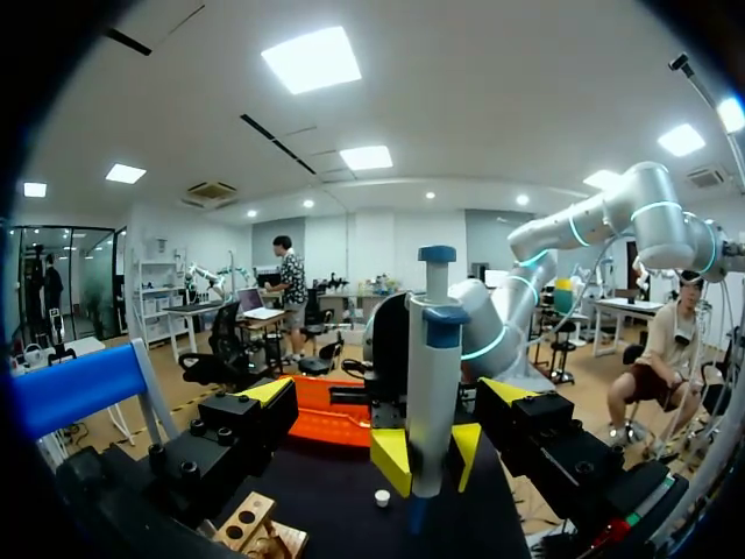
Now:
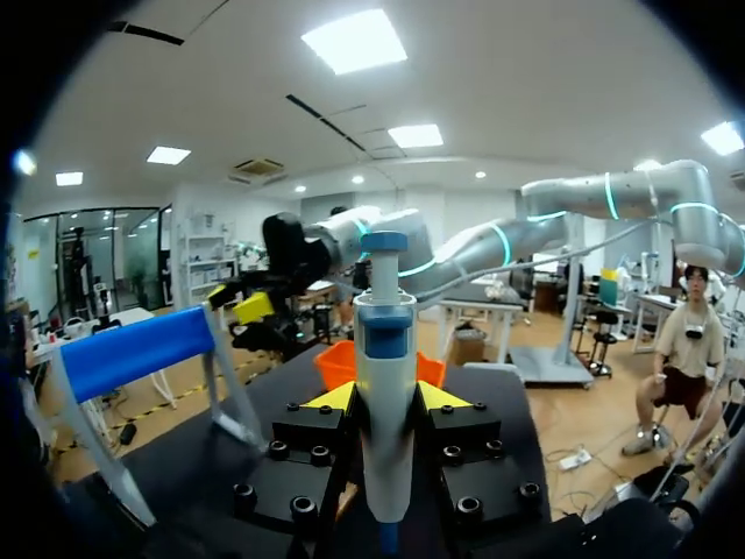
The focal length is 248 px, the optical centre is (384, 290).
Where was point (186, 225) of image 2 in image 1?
[140, 249]
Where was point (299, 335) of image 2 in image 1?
[251, 366]
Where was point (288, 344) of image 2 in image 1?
[239, 375]
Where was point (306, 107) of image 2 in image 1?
[260, 128]
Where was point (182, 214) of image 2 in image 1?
[135, 238]
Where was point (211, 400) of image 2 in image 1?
[154, 440]
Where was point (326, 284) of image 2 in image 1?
[276, 312]
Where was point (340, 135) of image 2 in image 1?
[291, 158]
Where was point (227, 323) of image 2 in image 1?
[179, 354]
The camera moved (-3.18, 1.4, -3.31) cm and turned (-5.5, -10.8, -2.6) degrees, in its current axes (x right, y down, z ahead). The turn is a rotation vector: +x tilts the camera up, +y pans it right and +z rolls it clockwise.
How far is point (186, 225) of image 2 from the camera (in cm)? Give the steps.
In image 1: (140, 249)
Lens distortion: too large to triangulate
Depth by eye ≈ 325.2 cm
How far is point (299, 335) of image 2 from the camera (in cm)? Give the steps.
In image 1: (251, 366)
Lens distortion: too large to triangulate
Depth by eye ≈ 259.5 cm
